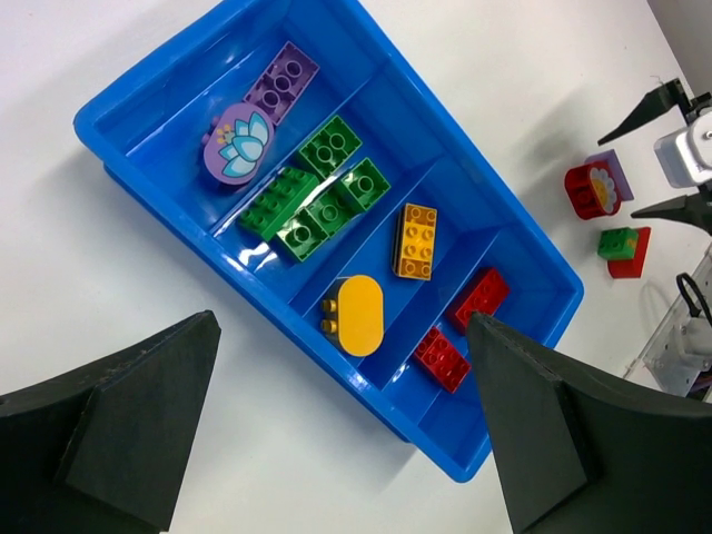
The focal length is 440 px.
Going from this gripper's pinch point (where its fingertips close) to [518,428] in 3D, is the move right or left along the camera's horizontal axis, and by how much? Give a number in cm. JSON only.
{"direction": "right", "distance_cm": 4.5}

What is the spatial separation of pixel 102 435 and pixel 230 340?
0.257m

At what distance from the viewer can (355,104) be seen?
1.219ft

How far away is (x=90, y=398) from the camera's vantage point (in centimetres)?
8.0

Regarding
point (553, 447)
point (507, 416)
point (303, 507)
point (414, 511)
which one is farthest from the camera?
point (414, 511)

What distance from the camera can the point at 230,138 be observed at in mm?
308

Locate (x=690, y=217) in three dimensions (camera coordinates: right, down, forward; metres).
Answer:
(0.305, -0.046, 0.398)

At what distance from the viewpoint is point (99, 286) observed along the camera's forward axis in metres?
0.301

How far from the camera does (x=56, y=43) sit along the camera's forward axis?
0.298 m

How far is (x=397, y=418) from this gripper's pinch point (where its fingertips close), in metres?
0.177

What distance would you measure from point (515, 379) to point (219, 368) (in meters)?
0.272

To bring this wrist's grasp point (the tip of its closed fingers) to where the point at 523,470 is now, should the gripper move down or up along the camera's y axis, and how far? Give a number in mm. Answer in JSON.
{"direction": "down", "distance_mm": 29}

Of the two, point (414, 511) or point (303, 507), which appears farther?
point (414, 511)

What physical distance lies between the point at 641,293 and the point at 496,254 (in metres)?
0.263

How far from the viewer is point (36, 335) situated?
285 mm

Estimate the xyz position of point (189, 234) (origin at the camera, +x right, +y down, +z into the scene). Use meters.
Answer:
(-0.098, -0.019, 0.250)

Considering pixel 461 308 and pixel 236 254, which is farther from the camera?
pixel 461 308

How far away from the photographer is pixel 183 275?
324 mm

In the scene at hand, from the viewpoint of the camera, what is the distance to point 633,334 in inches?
20.69

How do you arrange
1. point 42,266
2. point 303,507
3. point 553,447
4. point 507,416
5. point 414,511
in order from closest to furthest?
1. point 553,447
2. point 507,416
3. point 42,266
4. point 303,507
5. point 414,511

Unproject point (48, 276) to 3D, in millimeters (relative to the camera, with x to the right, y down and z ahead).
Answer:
(-209, 6, 289)

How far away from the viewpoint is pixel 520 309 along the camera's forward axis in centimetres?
40.7

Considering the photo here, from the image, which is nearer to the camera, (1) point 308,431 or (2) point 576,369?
(2) point 576,369

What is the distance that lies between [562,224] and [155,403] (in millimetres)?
478

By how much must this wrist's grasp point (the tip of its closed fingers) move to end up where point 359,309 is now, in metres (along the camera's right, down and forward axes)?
(0.007, 0.014, 0.192)

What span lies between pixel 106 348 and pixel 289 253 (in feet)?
0.473

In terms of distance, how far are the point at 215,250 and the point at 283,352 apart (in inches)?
4.95
